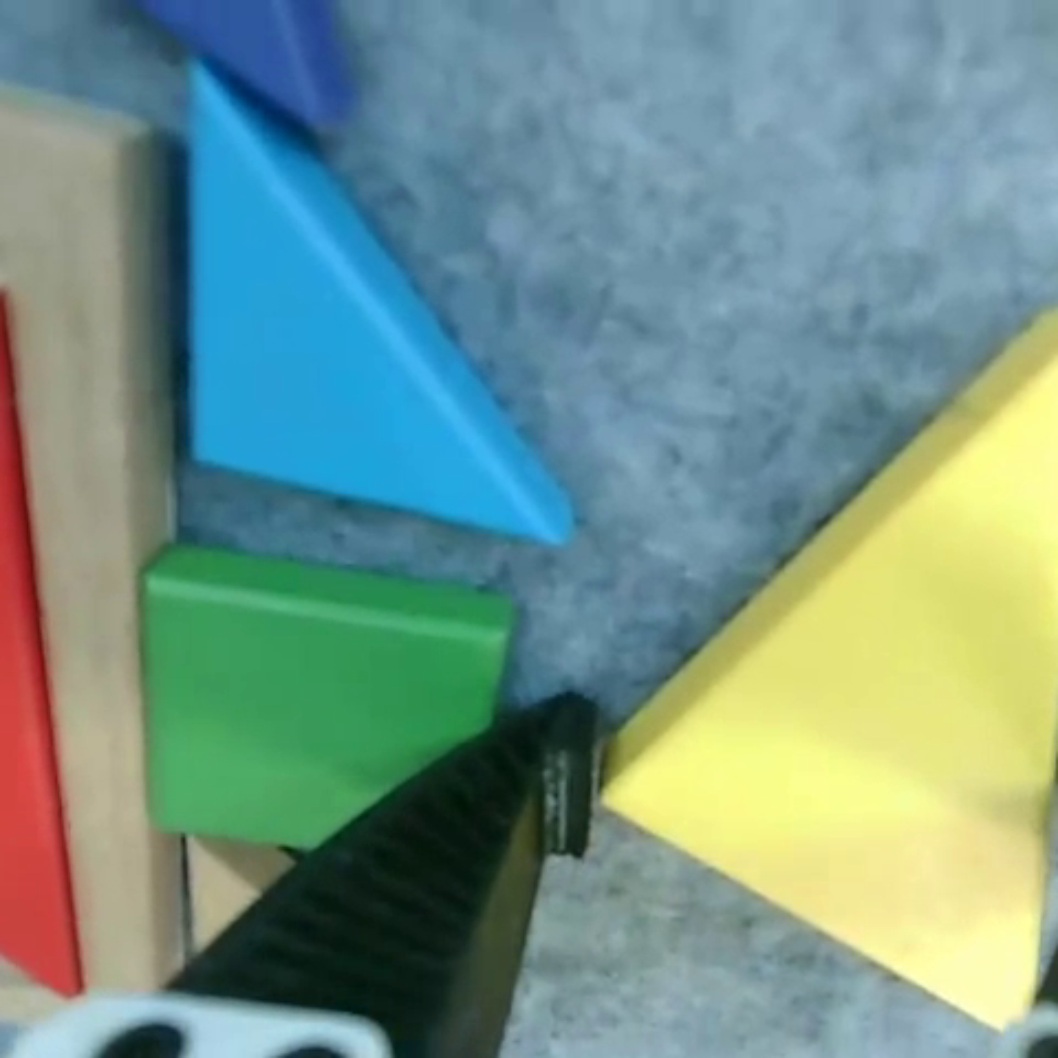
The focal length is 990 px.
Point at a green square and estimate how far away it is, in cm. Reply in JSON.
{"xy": [309, 686], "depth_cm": 10.2}
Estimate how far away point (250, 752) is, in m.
0.11
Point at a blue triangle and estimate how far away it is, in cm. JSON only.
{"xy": [309, 353], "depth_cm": 8.3}
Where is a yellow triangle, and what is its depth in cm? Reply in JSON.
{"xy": [882, 726], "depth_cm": 10.0}
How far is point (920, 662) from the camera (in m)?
0.10
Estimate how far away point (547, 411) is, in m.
0.10
